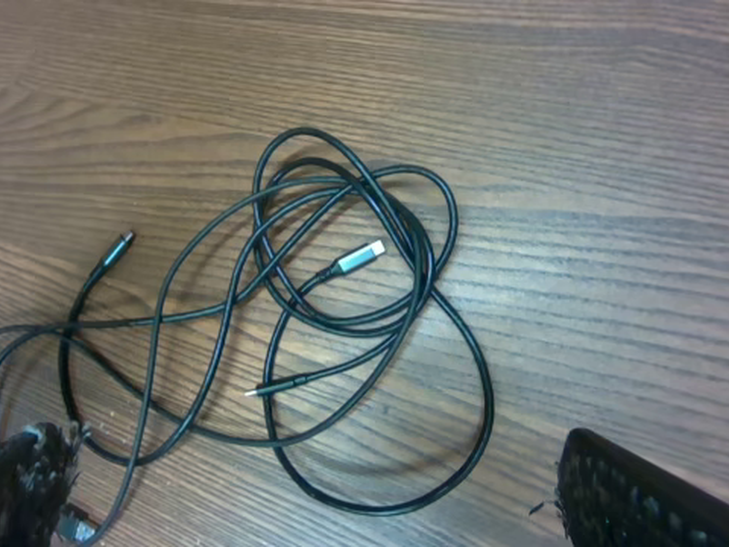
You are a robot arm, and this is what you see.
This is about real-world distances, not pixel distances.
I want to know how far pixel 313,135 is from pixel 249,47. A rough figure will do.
10 cm
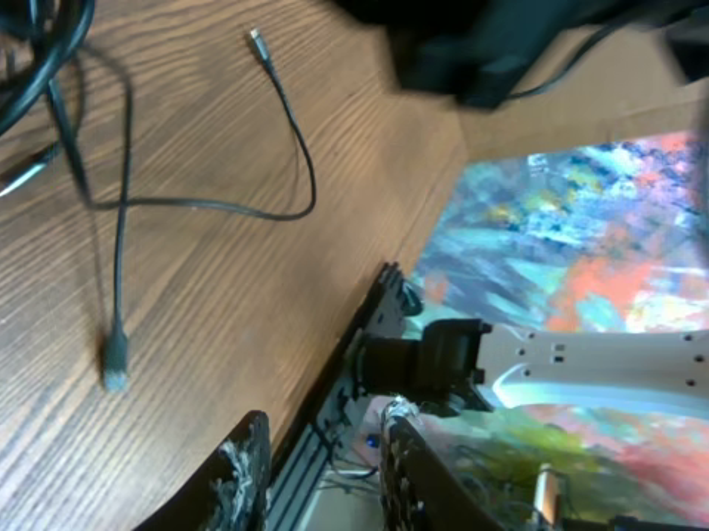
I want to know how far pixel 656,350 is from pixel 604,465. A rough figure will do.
126 cm
